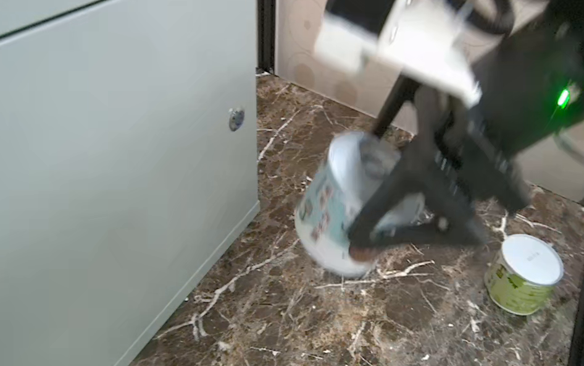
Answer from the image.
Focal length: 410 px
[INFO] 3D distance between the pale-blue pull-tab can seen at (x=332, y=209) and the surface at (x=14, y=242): 210 mm
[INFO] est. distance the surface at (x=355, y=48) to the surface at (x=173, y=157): 245 mm
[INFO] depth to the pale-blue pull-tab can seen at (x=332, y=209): 270 mm
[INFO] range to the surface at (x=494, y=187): 209 mm
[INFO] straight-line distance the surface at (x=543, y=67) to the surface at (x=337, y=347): 363 mm
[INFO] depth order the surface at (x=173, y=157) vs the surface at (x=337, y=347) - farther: The surface at (x=337, y=347)
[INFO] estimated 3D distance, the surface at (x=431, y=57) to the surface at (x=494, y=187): 71 mm
